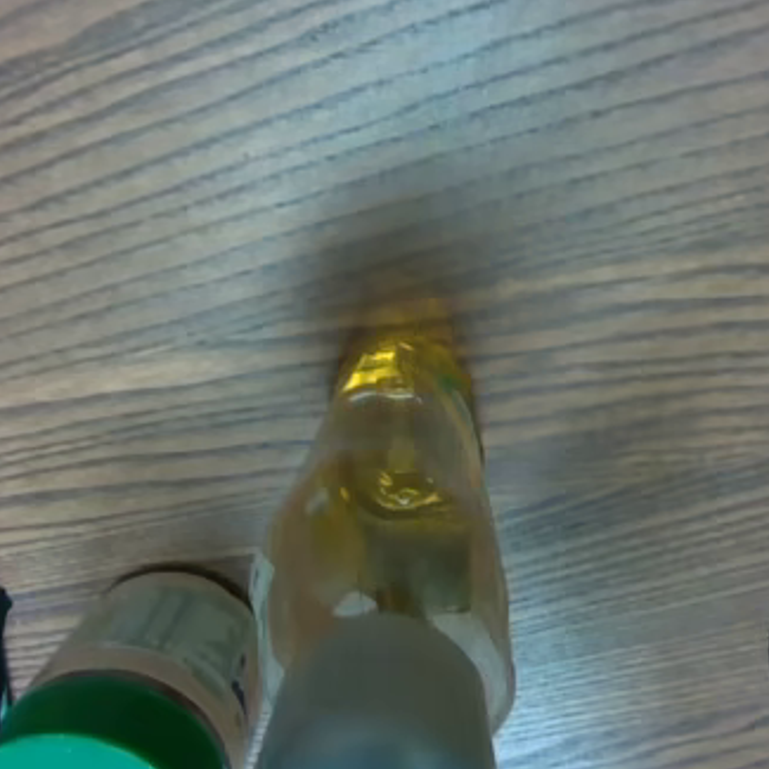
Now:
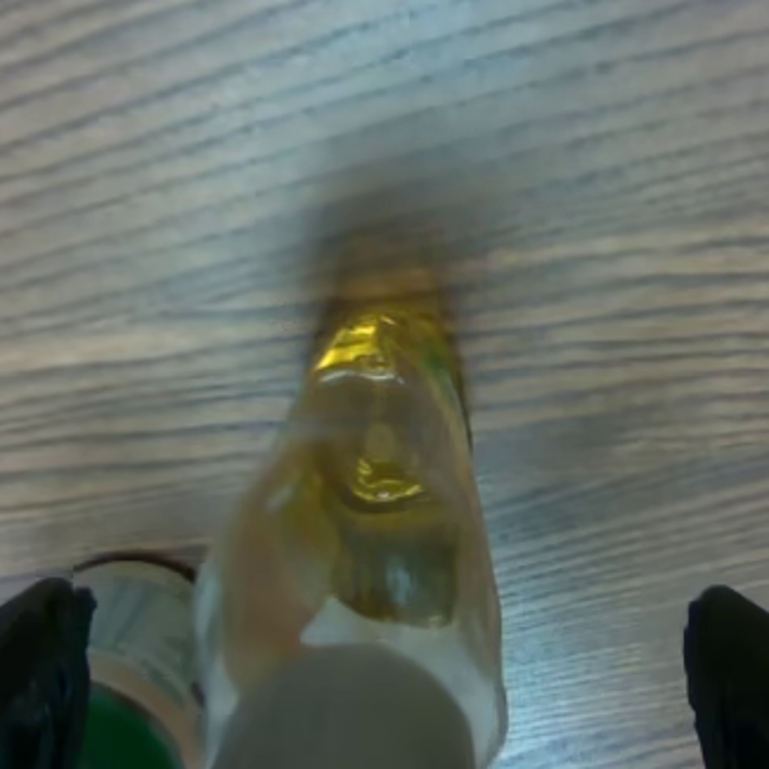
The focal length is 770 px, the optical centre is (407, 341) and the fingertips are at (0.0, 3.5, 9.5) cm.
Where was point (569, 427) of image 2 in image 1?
[574, 441]
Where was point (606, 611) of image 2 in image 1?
[613, 614]
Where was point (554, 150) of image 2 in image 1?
[554, 189]
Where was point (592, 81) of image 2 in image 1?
[587, 127]
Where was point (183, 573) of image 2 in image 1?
[220, 583]
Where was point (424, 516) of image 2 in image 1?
[442, 522]
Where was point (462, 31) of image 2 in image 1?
[468, 86]
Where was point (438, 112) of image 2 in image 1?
[448, 157]
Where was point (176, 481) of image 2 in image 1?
[211, 497]
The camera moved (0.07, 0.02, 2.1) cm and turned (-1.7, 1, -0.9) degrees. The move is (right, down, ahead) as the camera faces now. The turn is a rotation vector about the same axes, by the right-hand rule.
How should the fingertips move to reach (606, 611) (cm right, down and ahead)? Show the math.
Same point in image 1: (613, 614)
Lens distortion: small
With the camera's turn undone = (613, 614) rotated by (1.7, -1, 0.9) degrees = (593, 590)
Disparity in y = 590 - 611 = -21 px
Pixels from centre = 590 - 341 = 249 px
Depth = (focal length · move down - pixels from centre · move ahead) / disparity = (770 · 0.02 - 249 · 2.1) / (-21) = (15.4 - 522.9) / (-21) = -507.5 / (-21) = 24.2 cm
Right of the camera = (x - centre x) · depth / focal length = (606 - 407) · 24.2 / 770 = 6.3 cm
Down from the camera = (y - centre y) · depth / focal length = (611 - 341) · 24.2 / 770 = 8.5 cm
From the fingertips = (right, down, depth) - fingertips = (6.3, 8.5, 24.2) - (0.0, 3.5, 9.5) = (6.3, 5.0, 14.7) cm
Between the fingers? no
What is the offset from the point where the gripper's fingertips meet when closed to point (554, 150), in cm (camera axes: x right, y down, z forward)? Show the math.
Same point in image 1: (554, 189)
Lens distortion: small
With the camera's turn undone = (554, 189) rotated by (1.7, -1, 0.9) degrees = (544, 168)
Disparity in y = 168 - 150 = 18 px
Pixels from centre = 168 - 341 = -173 px
Depth = (focal length · move down - pixels from centre · move ahead) / disparity = (770 · 0.02 - (-173) · 2.1) / 18 = (15.4 - (-363.3)) / 18 = 378.7 / 18 = 21.0 cm
Right of the camera = (x - centre x) · depth / focal length = (554 - 407) · 21.0 / 770 = 4.0 cm
Down from the camera = (y - centre y) · depth / focal length = (150 - 341) · 21.0 / 770 = -5.2 cm
From the fingertips = (right, down, depth) - fingertips = (4.0, -5.2, 21.0) - (0.0, 3.5, 9.5) = (4.0, -8.7, 11.5) cm
Between the fingers? no
